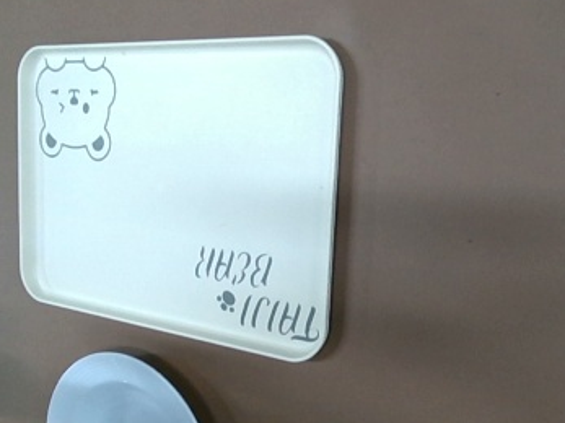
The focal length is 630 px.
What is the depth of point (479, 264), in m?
0.458
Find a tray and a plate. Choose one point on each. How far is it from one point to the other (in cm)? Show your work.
Tray: pixel (181, 160), depth ~ 57.2 cm
Plate: pixel (119, 417), depth ~ 62.5 cm
Difference in the image plane ~ 26.0 cm
Depth difference = 62.5 - 57.2 = 5.3 cm
Distance = sqrt(difference in the image plane**2 + depth difference**2) = sqrt(26.0**2 + 5.3**2) = 26.5 cm
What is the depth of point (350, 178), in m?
0.499
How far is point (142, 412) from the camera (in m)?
0.608
